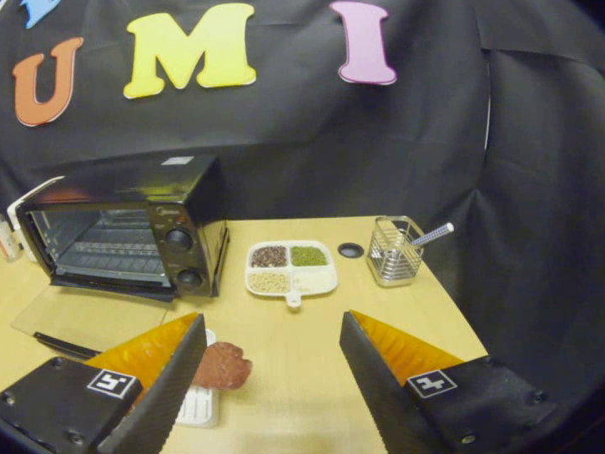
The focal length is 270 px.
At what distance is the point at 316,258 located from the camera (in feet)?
1.624

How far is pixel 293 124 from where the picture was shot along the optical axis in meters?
0.630

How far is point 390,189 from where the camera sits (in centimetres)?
75.9

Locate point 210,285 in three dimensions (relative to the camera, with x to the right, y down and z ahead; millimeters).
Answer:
(-135, 103, 377)

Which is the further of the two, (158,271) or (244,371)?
(158,271)

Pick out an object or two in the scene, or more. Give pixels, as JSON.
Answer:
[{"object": "round wooden table", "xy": [302, 417]}]

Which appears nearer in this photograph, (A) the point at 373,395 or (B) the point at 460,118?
(A) the point at 373,395

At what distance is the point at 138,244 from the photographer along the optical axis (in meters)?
0.454

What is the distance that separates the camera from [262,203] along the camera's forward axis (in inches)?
28.50

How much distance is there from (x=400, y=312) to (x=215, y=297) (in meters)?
0.296

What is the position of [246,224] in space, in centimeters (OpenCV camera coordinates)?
(-12.9, -0.5, 61.6)

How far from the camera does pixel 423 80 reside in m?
0.594

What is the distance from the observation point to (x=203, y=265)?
0.354 meters

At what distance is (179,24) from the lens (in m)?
0.444

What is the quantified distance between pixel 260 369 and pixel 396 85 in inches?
30.49

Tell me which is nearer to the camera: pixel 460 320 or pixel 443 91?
pixel 460 320

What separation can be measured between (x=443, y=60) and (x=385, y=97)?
270mm

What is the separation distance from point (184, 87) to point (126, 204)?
1.518ft
